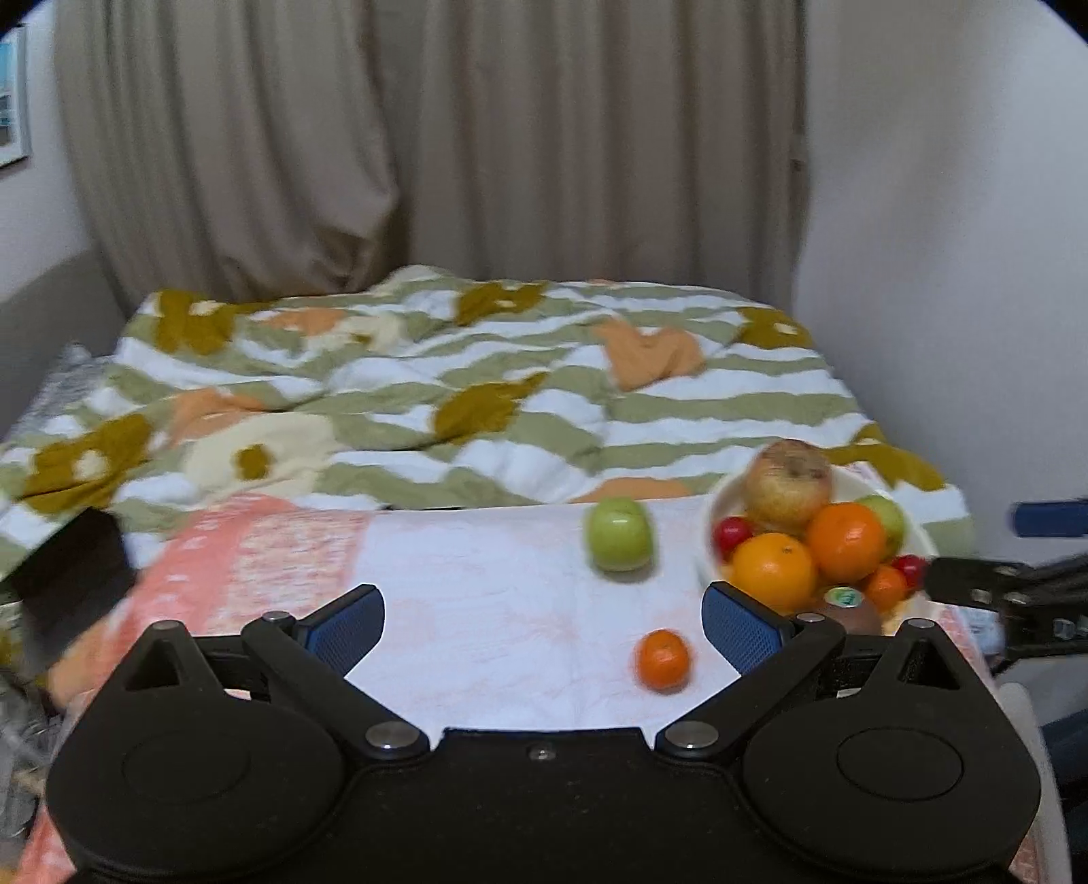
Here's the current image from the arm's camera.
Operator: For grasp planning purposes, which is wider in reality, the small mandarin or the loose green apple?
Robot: the loose green apple
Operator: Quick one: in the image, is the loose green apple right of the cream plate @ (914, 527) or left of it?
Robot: left
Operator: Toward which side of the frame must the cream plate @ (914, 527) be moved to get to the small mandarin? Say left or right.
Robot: left
